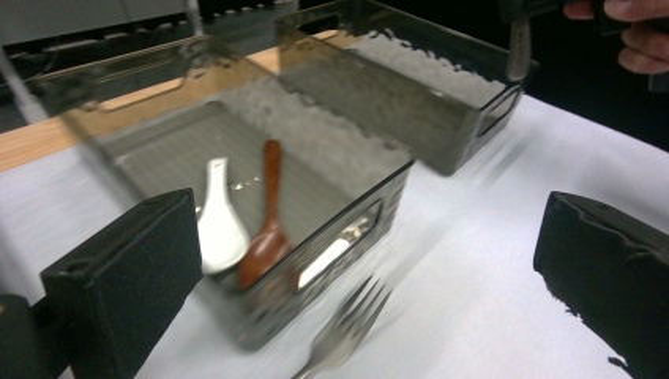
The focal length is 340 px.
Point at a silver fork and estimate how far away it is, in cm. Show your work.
Location: (340, 337)
Edges: (329, 323), (357, 346)
Size in the image = √((357 − 329)² + (346 − 323)²) = 36 px
Physical size ≈ 2.3 cm
Depth = focal length × physical size / size in the image = 340 × 2.3 / 36 = 21.7 cm
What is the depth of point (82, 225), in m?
0.26
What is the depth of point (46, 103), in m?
0.26
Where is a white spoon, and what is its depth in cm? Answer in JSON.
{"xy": [224, 236], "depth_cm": 24.6}
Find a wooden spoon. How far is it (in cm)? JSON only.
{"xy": [270, 248], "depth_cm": 23.8}
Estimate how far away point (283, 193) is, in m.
0.30
